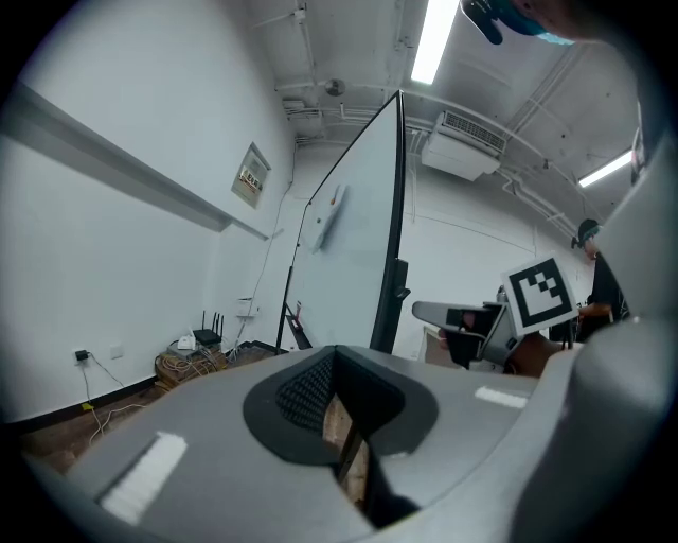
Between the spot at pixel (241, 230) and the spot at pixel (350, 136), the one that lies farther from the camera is the spot at pixel (350, 136).
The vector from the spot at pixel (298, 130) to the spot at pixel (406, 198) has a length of 1.8 meters.
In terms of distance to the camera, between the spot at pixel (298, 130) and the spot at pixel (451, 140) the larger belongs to the spot at pixel (298, 130).
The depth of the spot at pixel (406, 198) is 2.0 meters.
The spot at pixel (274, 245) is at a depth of 2.0 meters.
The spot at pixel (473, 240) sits 1.9 meters from the camera.
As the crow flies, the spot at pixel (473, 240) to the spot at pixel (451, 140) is 1.4 meters.
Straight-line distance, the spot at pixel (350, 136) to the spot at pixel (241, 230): 2.1 meters.
